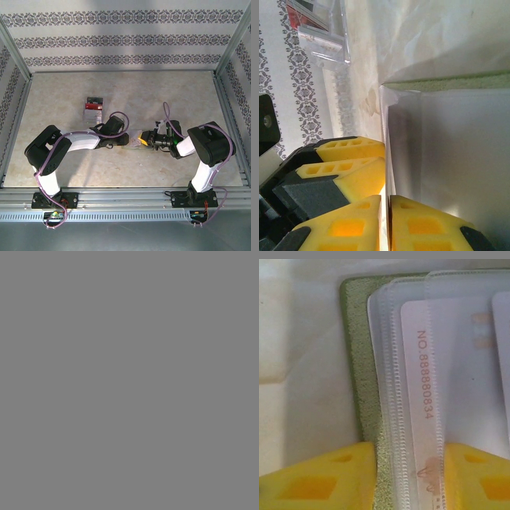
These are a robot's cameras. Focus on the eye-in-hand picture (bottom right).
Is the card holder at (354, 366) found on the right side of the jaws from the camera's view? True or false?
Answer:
false
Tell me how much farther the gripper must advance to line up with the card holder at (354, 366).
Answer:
The card holder at (354, 366) is 1.2 cm ahead.
